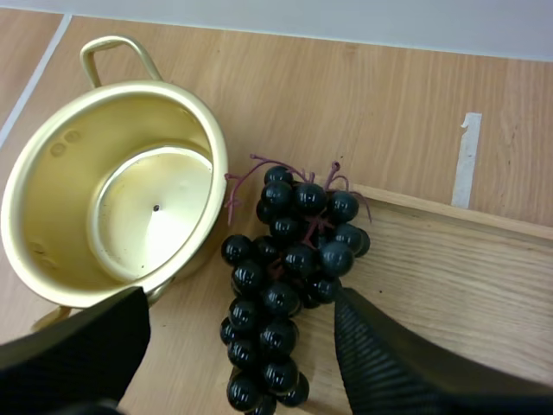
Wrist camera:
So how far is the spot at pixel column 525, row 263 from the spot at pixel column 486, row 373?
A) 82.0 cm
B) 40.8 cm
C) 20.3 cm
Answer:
C
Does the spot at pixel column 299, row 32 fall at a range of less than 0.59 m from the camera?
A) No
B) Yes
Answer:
B
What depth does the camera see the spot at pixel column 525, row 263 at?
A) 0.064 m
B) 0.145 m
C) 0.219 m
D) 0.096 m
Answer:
C
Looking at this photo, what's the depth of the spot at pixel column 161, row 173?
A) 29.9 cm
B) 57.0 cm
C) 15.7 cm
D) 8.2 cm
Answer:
A
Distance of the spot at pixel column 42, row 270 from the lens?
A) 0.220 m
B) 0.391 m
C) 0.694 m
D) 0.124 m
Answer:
A
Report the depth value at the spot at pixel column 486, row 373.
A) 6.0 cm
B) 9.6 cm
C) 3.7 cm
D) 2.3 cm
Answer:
A
